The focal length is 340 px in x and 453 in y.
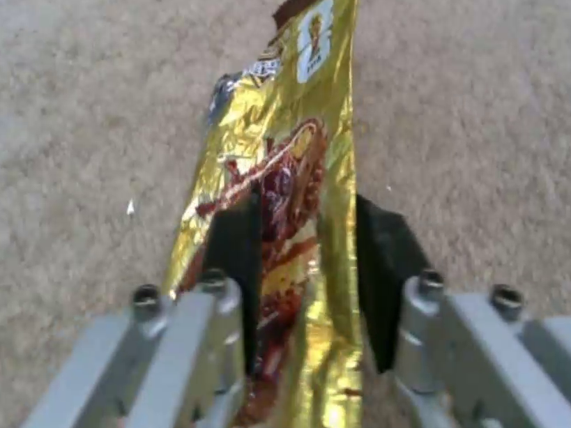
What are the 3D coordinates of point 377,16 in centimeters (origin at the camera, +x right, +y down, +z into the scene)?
(5.5, -8.9, 20.4)

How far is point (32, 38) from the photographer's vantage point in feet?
0.61

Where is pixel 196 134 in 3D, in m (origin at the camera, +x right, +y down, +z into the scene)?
(-0.044, -0.029, 0.166)

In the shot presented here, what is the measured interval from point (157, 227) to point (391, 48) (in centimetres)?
14.5

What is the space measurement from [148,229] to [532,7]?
0.782 ft

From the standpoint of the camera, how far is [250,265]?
94 millimetres

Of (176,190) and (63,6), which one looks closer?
(176,190)

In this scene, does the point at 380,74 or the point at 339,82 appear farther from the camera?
the point at 380,74

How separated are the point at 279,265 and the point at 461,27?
16.1cm

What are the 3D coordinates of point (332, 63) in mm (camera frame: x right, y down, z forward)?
(19, -46, 140)

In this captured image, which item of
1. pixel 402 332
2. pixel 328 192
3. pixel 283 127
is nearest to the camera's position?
pixel 402 332

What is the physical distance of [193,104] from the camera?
0.570 ft

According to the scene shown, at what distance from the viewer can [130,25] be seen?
192 millimetres

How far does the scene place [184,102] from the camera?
17.4cm

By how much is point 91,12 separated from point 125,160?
9.0 centimetres

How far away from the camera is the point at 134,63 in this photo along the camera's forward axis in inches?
7.19

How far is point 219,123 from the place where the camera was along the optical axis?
6.09 inches

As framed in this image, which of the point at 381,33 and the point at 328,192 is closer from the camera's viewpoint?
the point at 328,192

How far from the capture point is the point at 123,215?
0.14 m

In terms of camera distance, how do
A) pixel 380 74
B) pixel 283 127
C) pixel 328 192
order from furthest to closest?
pixel 380 74 > pixel 283 127 > pixel 328 192

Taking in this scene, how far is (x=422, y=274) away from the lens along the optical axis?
3.44 inches

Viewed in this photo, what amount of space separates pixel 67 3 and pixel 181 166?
12.1cm

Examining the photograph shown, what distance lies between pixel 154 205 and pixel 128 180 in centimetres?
1.7
